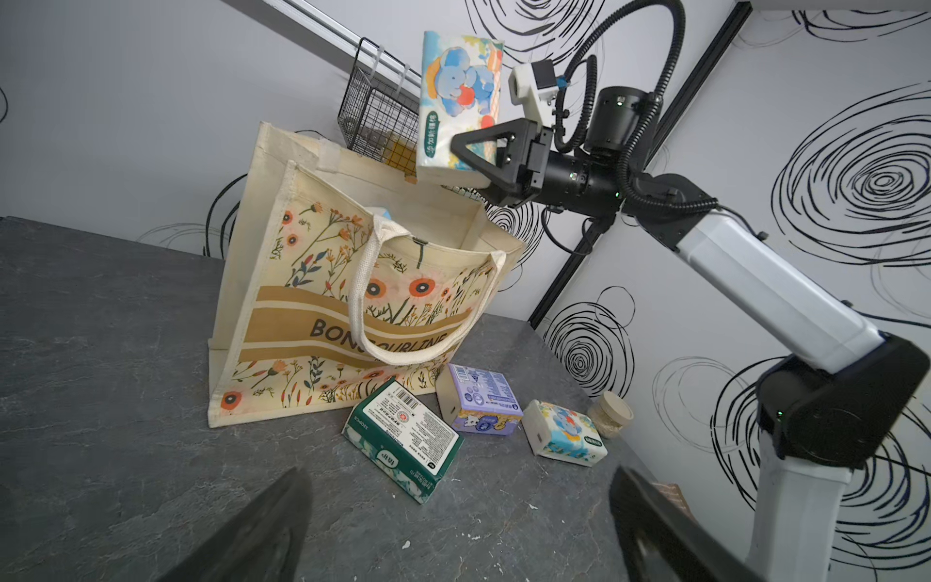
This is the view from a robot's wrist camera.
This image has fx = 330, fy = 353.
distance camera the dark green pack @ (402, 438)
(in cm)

41.8cm.

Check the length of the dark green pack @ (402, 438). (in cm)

13.8cm.

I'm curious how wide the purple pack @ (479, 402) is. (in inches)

4.3in.

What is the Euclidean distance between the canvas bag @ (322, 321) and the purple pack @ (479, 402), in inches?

11.3in.

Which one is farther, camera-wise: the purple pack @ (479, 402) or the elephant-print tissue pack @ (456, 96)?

The purple pack.

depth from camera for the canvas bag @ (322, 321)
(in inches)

15.4in.

